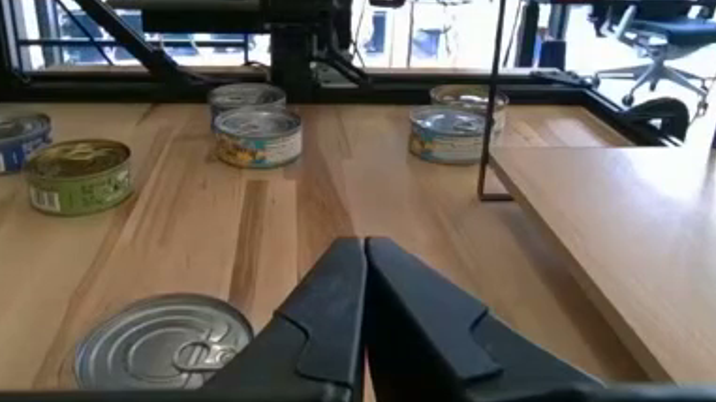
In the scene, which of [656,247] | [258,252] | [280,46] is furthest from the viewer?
[280,46]

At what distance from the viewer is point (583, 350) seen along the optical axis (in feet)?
1.20

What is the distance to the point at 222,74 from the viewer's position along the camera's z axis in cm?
74.8

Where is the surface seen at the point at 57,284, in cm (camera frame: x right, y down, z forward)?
(-19.6, 5.5, 38.7)

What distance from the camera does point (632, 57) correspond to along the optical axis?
3337 mm

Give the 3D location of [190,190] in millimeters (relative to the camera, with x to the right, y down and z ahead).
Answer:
(-144, -9, 514)

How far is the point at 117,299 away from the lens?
0.38m

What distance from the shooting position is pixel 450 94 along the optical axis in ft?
2.24

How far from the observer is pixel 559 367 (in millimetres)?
66

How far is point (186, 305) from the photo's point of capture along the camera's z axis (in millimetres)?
328

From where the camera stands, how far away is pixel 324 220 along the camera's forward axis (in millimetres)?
484

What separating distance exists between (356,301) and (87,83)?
735mm

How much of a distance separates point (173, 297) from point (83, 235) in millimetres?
149

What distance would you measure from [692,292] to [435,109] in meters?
0.34

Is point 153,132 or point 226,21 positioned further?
point 226,21

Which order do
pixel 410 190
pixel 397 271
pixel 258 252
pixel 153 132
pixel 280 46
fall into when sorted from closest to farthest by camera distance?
1. pixel 397 271
2. pixel 258 252
3. pixel 410 190
4. pixel 153 132
5. pixel 280 46

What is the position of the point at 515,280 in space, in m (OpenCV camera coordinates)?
(0.105, 0.053, 0.425)

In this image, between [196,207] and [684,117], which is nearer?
[196,207]

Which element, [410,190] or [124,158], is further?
[410,190]

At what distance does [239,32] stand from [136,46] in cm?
34.1

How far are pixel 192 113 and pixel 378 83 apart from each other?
0.24 meters

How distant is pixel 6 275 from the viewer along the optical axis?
39.2 centimetres
